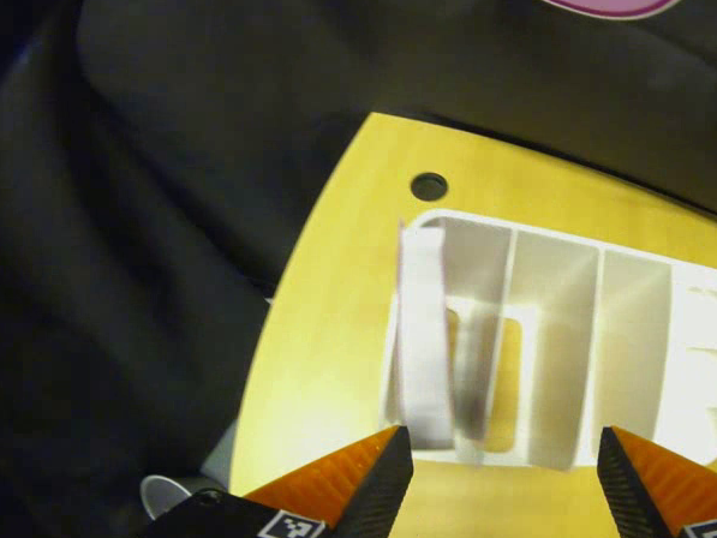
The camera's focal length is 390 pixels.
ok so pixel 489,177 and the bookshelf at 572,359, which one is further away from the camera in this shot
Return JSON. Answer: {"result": "pixel 489,177"}
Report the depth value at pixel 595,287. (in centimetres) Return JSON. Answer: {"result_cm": 28.0}
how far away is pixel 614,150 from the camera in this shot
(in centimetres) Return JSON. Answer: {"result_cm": 42.8}
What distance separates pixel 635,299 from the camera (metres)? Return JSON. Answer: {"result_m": 0.327}
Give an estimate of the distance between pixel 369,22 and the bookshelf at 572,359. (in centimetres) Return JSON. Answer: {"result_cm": 45.5}
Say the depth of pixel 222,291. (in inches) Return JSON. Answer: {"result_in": 29.7}
